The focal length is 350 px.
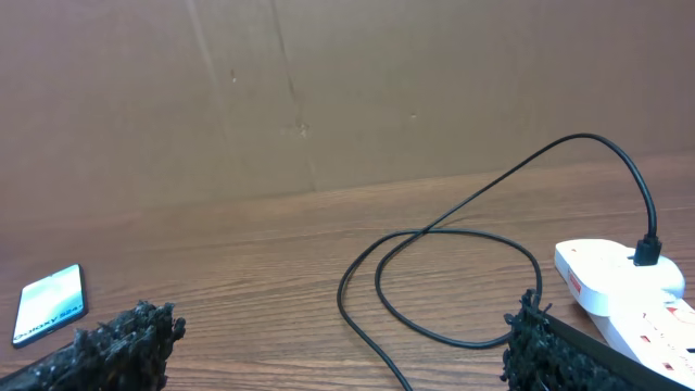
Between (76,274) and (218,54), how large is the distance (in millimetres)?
406

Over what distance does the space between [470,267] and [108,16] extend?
0.690 meters

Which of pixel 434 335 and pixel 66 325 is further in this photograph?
pixel 66 325

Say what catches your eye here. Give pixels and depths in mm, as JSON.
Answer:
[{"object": "socket", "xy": [623, 288], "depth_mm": 261}, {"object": "phone", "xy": [49, 302], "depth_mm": 466}]

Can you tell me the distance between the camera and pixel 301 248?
1.618 feet

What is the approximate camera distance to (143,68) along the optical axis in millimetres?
618

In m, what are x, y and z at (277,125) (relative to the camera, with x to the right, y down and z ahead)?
(-0.119, -0.122, 0.627)

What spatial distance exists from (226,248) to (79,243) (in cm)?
33.5

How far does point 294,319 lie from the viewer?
36.9 centimetres

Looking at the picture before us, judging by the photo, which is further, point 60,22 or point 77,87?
point 77,87

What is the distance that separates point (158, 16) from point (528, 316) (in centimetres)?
68.6

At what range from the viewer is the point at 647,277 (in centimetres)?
25.9

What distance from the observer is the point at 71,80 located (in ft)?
2.126

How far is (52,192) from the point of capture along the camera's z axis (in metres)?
0.763

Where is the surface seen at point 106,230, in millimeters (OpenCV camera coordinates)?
(-461, 71, 679)

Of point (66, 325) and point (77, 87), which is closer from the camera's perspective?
point (66, 325)

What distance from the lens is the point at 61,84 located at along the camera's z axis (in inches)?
25.68

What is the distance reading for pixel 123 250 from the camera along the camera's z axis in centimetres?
58.7
